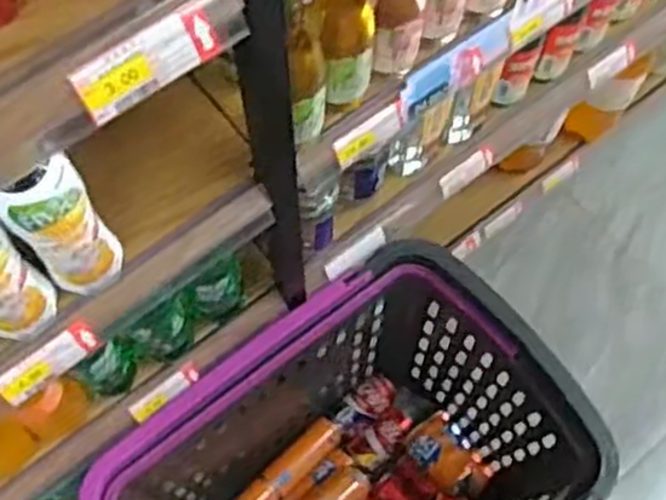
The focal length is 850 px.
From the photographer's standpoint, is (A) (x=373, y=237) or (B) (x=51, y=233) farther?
(A) (x=373, y=237)

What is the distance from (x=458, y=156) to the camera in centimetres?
116.3

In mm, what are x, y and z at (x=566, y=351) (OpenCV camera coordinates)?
(456, 199, 1649)

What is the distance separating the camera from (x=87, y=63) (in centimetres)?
51.8

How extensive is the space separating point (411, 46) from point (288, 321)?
431mm

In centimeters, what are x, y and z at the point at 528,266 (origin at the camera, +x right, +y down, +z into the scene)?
(38.5, 3.4, 166.4)

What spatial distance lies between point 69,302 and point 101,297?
1.21 inches

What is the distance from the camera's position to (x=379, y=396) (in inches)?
56.73

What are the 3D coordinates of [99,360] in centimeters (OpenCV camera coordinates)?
(-24.6, 11.7, 90.7)

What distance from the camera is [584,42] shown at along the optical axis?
47.41 inches

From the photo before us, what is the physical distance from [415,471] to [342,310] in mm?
397

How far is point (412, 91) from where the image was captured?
0.865 m

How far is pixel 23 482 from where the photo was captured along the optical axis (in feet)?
3.315

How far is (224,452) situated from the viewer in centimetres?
141.6

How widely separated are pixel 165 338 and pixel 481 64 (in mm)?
452

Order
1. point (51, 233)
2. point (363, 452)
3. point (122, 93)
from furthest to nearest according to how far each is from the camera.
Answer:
point (363, 452) > point (51, 233) > point (122, 93)

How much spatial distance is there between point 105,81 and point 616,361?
1.323 m

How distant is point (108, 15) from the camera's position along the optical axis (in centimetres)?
52.4

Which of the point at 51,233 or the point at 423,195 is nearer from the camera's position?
the point at 51,233

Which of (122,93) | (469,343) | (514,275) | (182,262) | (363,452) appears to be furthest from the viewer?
(514,275)

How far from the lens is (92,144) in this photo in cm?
81.8

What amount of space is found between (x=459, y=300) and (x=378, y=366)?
376mm

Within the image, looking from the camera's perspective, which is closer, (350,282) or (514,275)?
(350,282)
